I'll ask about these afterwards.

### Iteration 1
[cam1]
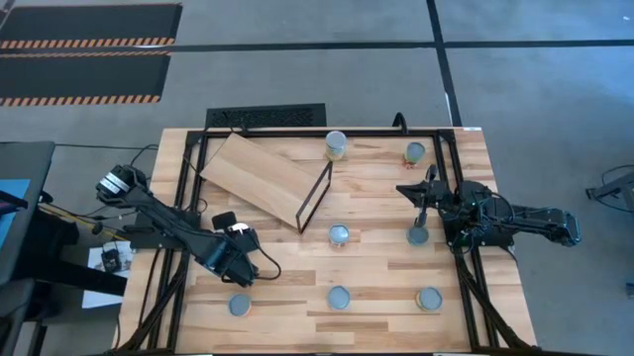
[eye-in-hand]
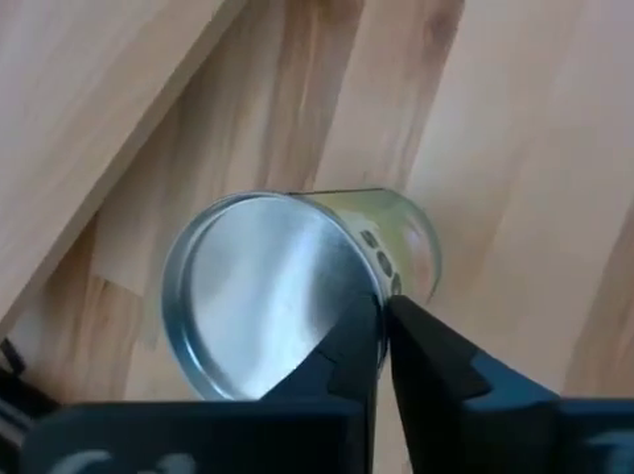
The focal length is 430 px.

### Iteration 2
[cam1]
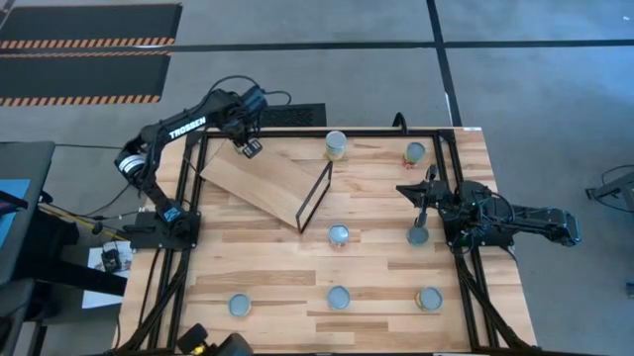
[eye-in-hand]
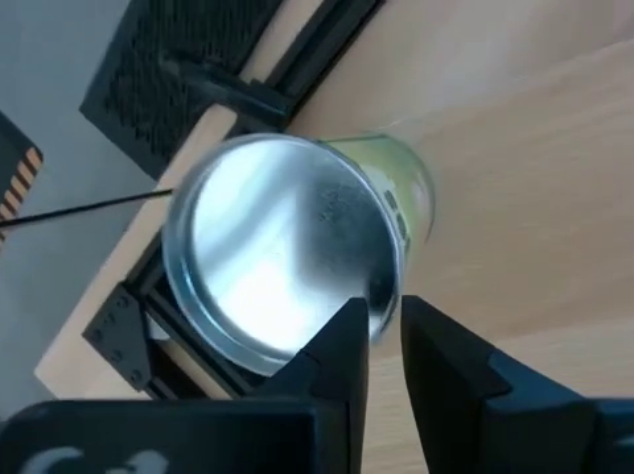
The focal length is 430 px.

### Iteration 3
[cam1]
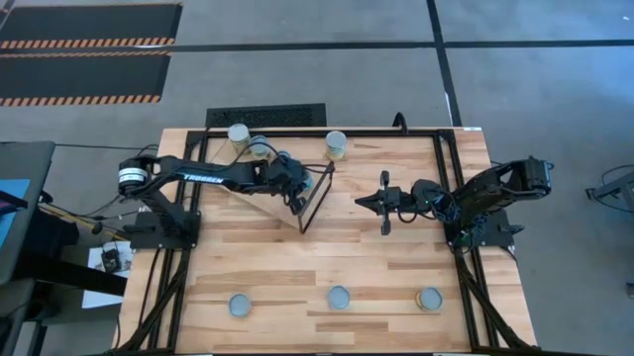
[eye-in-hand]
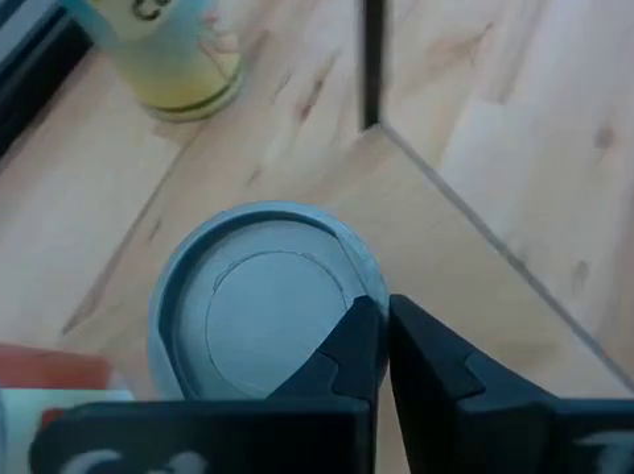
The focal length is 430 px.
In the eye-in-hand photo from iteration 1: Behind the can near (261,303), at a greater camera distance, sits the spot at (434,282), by 5.7 centimetres.
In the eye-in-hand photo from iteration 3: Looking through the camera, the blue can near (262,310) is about 11.8 centimetres away.
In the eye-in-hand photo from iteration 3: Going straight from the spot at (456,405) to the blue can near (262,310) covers 7.0 centimetres.
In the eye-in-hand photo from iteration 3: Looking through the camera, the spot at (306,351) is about 11.3 centimetres away.
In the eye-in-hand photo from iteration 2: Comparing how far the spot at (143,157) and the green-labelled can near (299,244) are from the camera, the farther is the spot at (143,157).
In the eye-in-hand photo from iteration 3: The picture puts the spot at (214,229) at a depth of 12.0 centimetres.
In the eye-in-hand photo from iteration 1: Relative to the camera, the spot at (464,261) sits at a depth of 19.3 centimetres.
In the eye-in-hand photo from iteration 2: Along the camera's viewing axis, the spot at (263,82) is 24.7 centimetres out.
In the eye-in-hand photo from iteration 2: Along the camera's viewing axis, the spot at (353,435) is 6.8 centimetres out.
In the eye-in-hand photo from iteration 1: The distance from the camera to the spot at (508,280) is 18.7 centimetres.
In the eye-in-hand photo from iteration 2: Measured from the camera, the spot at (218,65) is 25.1 centimetres away.
